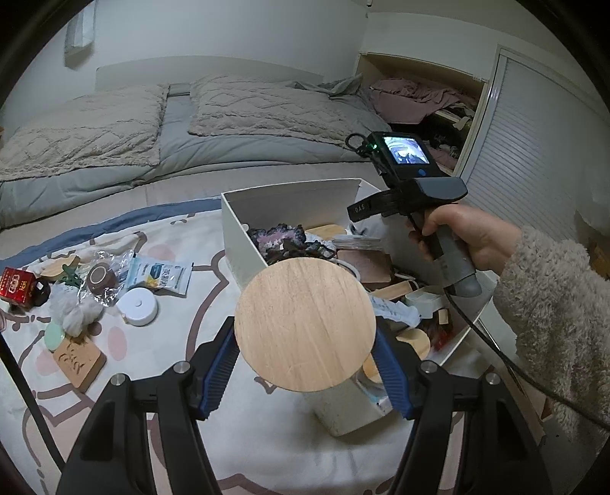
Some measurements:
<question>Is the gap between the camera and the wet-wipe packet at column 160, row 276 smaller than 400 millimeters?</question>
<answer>Yes</answer>
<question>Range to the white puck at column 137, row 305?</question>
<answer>237 millimeters</answer>
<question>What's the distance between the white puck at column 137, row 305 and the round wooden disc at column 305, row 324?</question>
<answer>251 millimeters</answer>
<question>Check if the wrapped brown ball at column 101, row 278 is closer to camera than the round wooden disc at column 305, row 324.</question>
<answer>No</answer>
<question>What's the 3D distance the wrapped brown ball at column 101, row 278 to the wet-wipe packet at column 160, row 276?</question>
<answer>90 millimeters</answer>
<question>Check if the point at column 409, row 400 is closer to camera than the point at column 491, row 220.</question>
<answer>Yes</answer>
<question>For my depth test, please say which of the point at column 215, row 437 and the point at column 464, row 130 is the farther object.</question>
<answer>The point at column 464, row 130</answer>
